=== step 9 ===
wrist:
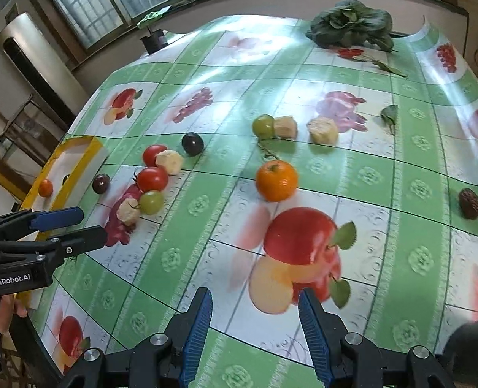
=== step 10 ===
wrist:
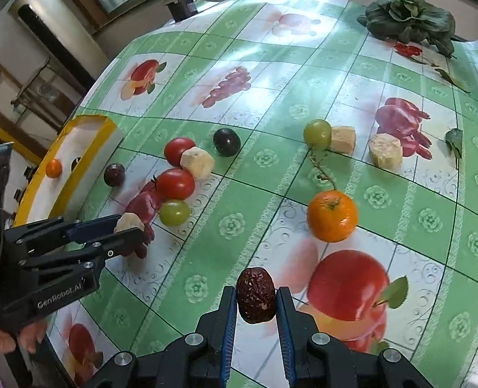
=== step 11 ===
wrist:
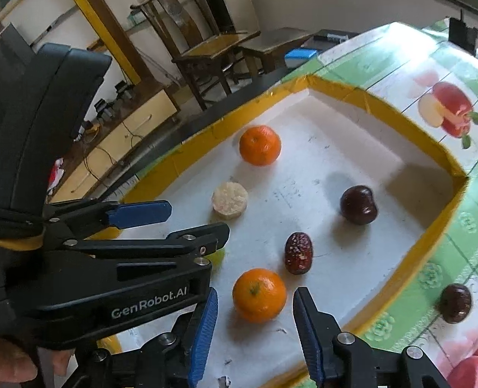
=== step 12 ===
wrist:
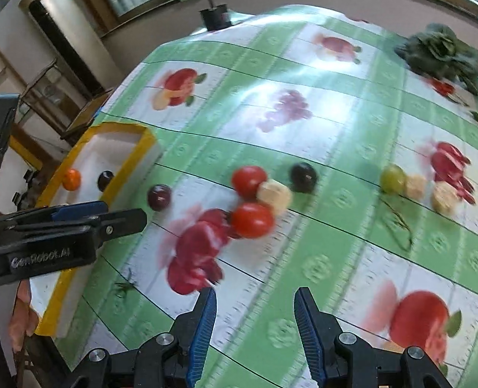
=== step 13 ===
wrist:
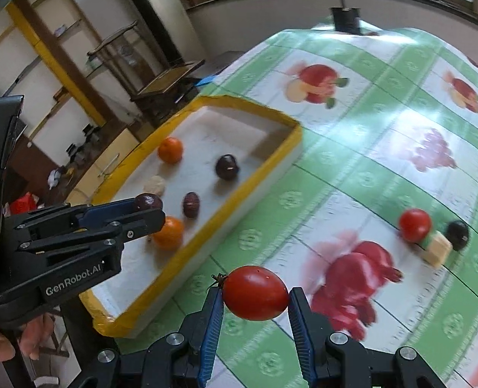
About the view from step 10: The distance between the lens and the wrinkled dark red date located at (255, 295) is 10 cm.
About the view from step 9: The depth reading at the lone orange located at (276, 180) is 18 cm.
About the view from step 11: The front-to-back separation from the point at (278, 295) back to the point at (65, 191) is 125 cm.
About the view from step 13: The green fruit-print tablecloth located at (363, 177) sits 22 cm from the camera.
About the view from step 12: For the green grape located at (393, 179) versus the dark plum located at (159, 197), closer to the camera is the green grape.
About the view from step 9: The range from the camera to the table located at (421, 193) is 17 cm.
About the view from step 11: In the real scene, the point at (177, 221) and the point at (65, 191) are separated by 170 cm, point to point.
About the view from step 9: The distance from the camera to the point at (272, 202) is 21 cm.
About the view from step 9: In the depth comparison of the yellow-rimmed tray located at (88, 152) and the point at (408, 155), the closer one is the point at (408, 155).
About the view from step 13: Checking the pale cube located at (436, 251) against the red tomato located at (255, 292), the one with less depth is the red tomato.
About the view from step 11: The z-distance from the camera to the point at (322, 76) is 24 cm.
